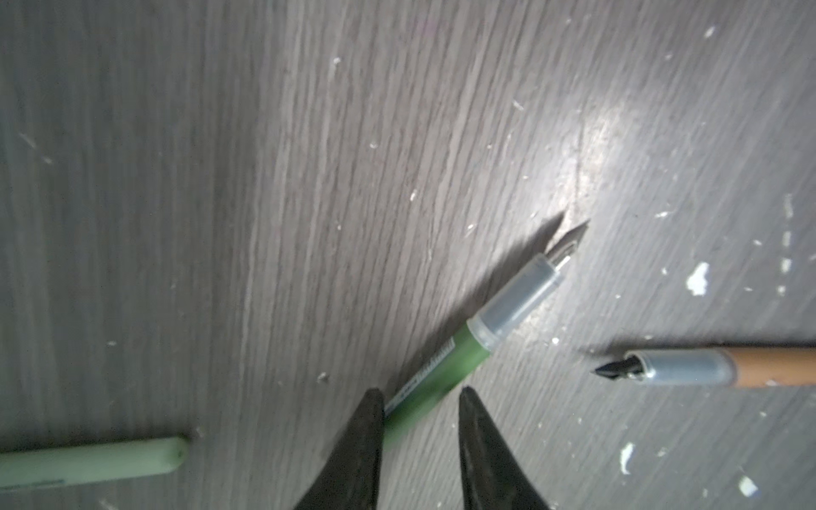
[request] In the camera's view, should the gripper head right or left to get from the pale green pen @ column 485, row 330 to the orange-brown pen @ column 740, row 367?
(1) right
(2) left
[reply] (1)
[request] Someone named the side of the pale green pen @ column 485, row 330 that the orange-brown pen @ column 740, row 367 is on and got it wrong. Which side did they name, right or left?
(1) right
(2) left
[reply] (2)
